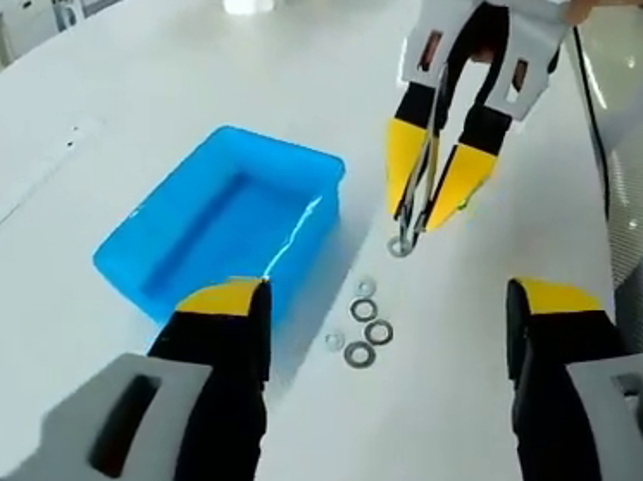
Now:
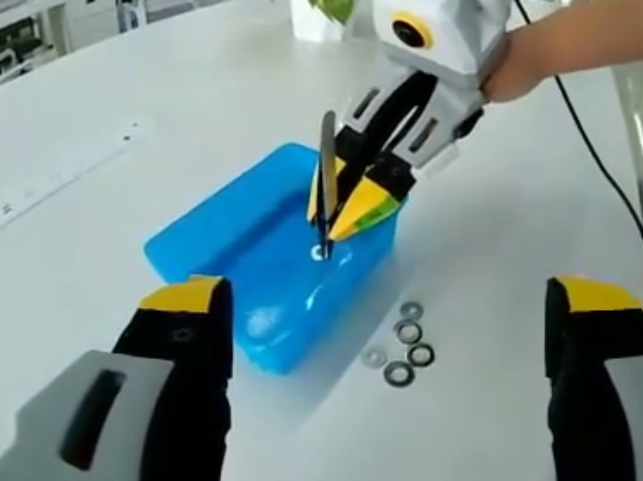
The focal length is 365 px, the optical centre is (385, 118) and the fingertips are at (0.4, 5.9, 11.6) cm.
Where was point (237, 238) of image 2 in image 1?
[185, 232]
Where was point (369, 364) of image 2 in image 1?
[328, 347]
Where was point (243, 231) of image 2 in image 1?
[190, 224]
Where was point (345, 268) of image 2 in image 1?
[294, 247]
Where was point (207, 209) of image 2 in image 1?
[150, 207]
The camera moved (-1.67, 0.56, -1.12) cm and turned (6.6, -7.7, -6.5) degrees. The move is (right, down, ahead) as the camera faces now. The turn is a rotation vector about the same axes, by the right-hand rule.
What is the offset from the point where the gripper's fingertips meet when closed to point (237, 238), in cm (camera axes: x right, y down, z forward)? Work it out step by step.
Match in image 1: (185, 232)
Lens distortion: too large to triangulate
Depth by eye ≈ 26.8 cm
Right of the camera ≈ -12.1 cm
Down from the camera ≈ 9.8 cm
From the fingertips = (right, down, depth) − fingertips = (-12.1, 9.8, 26.8) − (0.4, 5.9, 11.6) = (-12.5, 3.9, 15.2) cm
Between the fingers? no
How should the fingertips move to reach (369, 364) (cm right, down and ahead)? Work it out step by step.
Match in image 1: (328, 347)
Lens distortion: too large to triangulate
Depth by eye ≈ 19.3 cm
Right of the camera ≈ -1.0 cm
Down from the camera ≈ 15.7 cm
From the fingertips = (right, down, depth) − fingertips = (-1.0, 15.7, 19.3) − (0.4, 5.9, 11.6) = (-1.4, 9.8, 7.7) cm
Between the fingers? no
